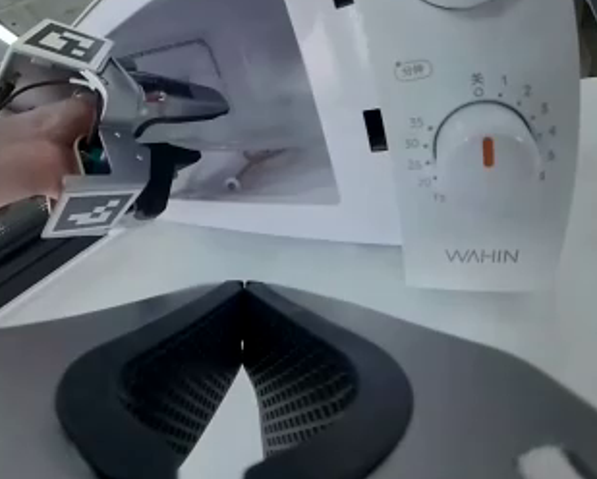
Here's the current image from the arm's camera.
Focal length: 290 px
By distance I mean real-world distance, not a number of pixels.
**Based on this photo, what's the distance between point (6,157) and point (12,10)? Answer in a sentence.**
A string stretched from point (6,157) to point (12,10) would measure 357.5cm.

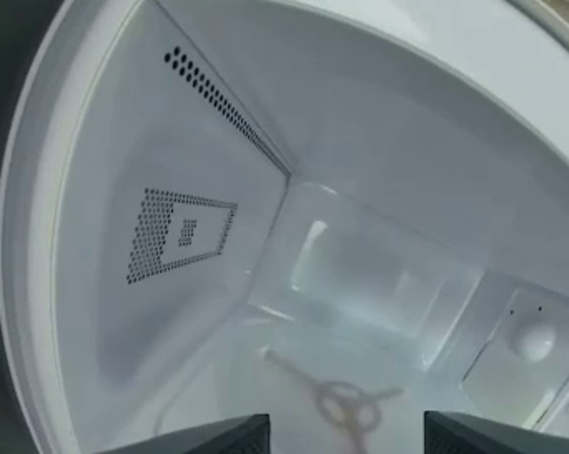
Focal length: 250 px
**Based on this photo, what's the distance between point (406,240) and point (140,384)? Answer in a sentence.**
A string stretched from point (406,240) to point (140,384) would measure 28.0cm.

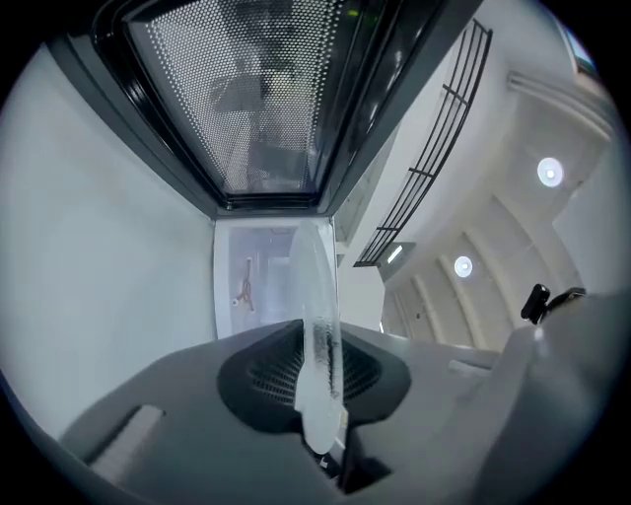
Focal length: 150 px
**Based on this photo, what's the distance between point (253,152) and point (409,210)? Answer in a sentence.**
A string stretched from point (253,152) to point (409,210) would measure 369.1cm.

